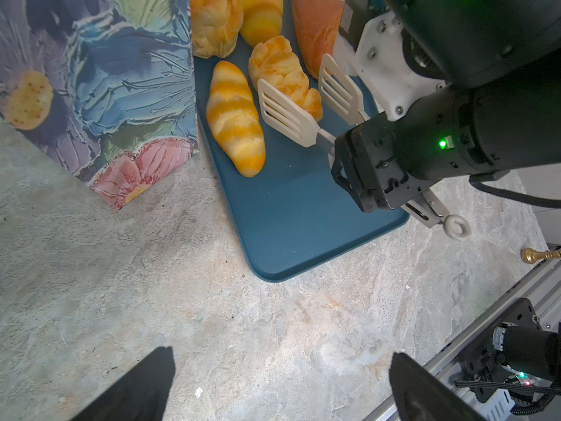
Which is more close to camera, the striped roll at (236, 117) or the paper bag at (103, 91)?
paper bag
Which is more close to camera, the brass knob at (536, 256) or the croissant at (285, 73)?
croissant
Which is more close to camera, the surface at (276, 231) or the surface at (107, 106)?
surface at (107, 106)
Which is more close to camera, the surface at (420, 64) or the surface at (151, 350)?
surface at (420, 64)
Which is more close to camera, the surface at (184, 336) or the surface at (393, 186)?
surface at (393, 186)
